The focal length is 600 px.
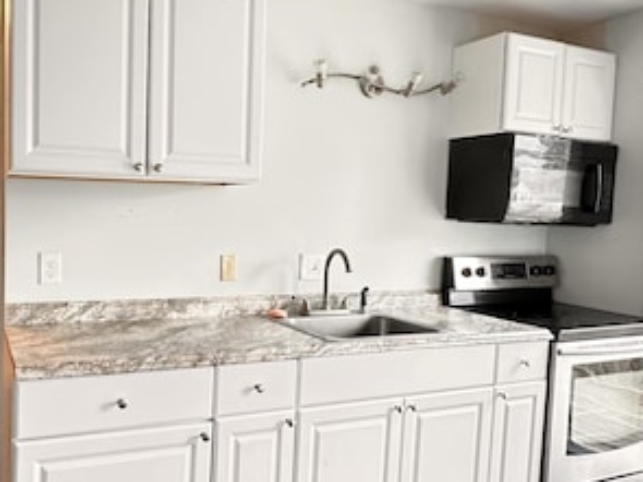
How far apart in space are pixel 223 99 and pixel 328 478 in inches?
56.5

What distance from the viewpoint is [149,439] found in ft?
5.84

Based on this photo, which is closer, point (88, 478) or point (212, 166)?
point (88, 478)

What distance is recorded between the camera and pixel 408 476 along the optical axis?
2.40 metres

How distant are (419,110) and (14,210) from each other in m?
2.05

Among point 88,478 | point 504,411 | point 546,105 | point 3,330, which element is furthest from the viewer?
point 546,105

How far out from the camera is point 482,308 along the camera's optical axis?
10.8 ft

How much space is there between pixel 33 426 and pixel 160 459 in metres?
0.41

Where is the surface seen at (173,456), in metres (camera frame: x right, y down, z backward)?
(-0.48, 0.68, -1.83)

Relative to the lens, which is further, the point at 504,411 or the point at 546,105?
the point at 546,105

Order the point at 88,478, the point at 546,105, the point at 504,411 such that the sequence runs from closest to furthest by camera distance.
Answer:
the point at 88,478
the point at 504,411
the point at 546,105

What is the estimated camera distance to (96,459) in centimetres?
169

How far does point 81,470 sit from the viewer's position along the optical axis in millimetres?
1664

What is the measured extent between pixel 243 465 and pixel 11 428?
758 mm

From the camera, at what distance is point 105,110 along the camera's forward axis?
1958mm

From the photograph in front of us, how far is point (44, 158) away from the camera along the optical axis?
73.4 inches

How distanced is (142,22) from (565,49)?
2158 mm

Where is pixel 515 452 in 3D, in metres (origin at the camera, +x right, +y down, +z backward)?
(0.77, 0.88, -2.70)

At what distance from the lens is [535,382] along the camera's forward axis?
2.72 m

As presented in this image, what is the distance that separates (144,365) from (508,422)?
1.61 m

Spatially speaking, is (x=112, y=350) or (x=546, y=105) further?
(x=546, y=105)

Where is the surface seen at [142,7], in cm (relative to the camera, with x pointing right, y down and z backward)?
(-63, -82, -200)

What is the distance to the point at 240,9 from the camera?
7.25ft
